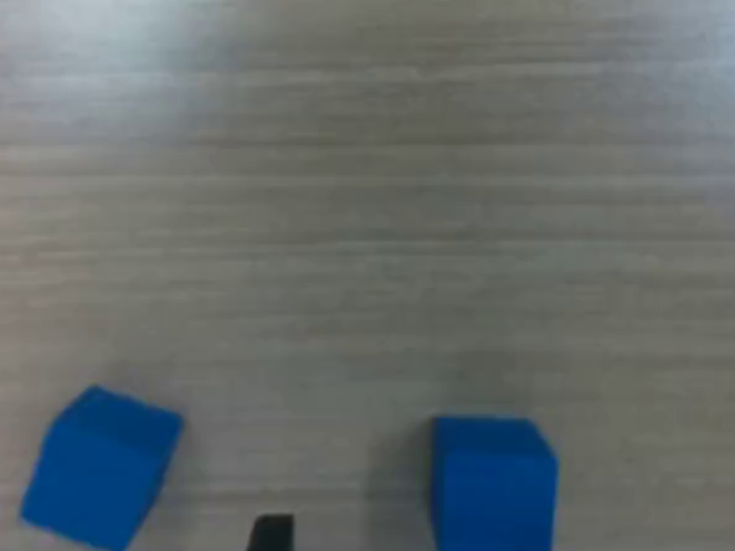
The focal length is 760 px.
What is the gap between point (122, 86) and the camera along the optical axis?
18.1 centimetres

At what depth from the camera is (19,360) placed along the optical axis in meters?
0.191

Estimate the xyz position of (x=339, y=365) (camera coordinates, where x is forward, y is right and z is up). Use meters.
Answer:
(0.192, -0.007, -0.023)

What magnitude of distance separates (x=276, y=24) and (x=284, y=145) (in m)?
0.028

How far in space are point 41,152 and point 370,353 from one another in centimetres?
9.4

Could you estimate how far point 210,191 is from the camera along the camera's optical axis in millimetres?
185

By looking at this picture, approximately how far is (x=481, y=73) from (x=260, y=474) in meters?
0.115

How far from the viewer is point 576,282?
19.0 centimetres

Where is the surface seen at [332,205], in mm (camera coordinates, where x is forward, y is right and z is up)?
(186, -9, 17)

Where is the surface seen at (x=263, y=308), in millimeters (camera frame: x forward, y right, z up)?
(190, -26, -8)

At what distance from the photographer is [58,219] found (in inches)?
7.31

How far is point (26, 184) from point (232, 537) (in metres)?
0.103

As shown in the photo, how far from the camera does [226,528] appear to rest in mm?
198

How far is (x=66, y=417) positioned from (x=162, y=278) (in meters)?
0.039

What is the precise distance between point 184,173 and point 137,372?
0.170ft

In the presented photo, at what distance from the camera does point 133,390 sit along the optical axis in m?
0.192

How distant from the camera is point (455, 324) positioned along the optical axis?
19.1 centimetres

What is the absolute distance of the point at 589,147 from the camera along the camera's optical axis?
186 millimetres
